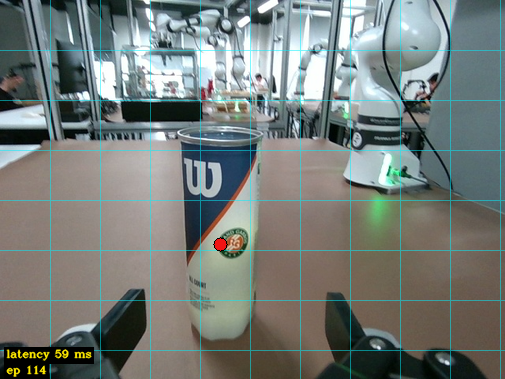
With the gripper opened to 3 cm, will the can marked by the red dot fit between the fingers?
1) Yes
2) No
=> 2)
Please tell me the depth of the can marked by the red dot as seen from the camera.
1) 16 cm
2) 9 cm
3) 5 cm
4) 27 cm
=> 4)
